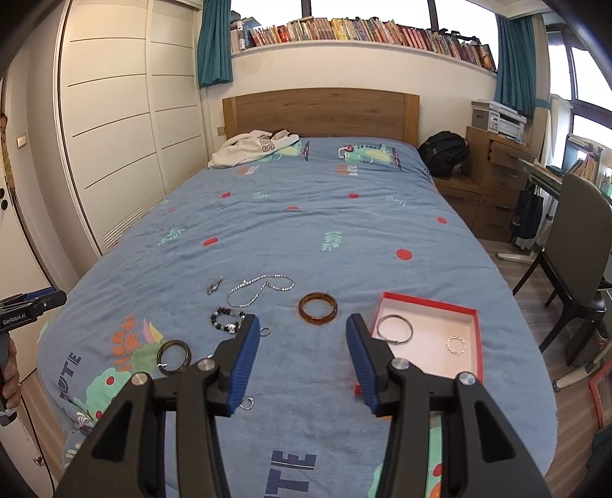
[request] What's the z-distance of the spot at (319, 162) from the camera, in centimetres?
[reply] Close to 127.9 centimetres.
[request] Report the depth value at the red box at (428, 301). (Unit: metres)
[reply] Close to 0.401 metres.
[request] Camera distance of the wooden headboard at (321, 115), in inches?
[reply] Roughly 60.7 inches.
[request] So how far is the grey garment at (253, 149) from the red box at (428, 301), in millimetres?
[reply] Looks like 1376 millimetres.
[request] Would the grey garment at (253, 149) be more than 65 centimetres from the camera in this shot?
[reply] Yes.
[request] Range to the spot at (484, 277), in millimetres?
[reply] The camera is 485 millimetres from the spot at (484, 277).
